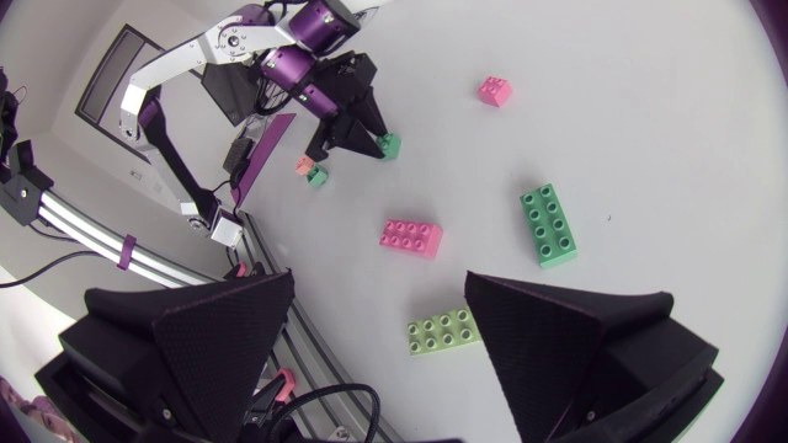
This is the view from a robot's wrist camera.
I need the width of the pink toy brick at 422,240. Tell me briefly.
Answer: Roughly 1.2 inches.
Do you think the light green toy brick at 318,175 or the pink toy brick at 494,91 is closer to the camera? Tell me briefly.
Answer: The nearer one is the pink toy brick.
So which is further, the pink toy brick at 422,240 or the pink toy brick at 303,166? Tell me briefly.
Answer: The pink toy brick at 303,166 is the farther one.
